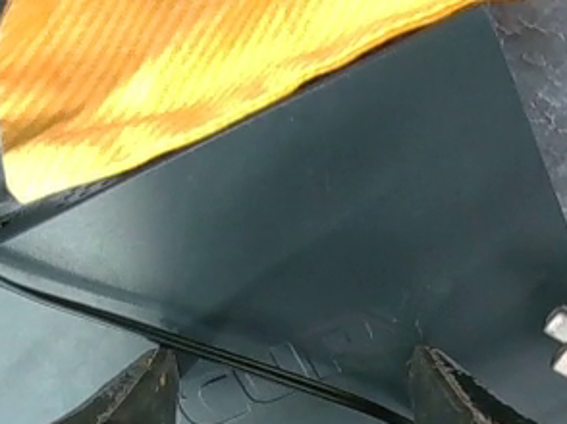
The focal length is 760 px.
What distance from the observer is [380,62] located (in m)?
0.13

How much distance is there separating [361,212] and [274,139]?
21 millimetres

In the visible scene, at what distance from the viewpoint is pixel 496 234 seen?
0.14 meters

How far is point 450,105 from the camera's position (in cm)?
13.5

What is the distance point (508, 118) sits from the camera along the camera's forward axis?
135mm

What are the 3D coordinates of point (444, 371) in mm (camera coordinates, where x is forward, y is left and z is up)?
(127, -27, -27)

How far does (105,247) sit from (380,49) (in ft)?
0.21

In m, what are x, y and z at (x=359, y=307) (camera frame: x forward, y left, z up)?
(0.148, -0.015, -0.019)

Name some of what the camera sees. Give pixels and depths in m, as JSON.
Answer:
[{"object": "black box", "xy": [326, 207], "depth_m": 0.141}]

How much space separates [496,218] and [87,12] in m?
0.09

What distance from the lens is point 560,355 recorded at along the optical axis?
0.13 meters

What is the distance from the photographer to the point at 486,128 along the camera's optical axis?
5.35 inches

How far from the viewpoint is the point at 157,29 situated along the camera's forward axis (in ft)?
0.48

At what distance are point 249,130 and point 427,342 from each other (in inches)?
2.17

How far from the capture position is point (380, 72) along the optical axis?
133 millimetres
